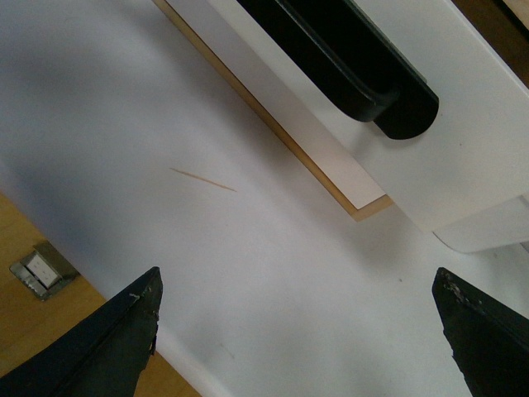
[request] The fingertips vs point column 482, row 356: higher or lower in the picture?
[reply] Higher.
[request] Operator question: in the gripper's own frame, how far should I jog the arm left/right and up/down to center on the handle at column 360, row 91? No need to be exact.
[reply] 0.03 metres to the right, then 0.04 metres up.
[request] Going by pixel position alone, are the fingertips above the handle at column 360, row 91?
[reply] No.
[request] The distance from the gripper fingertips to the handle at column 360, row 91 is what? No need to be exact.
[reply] 0.08 metres.
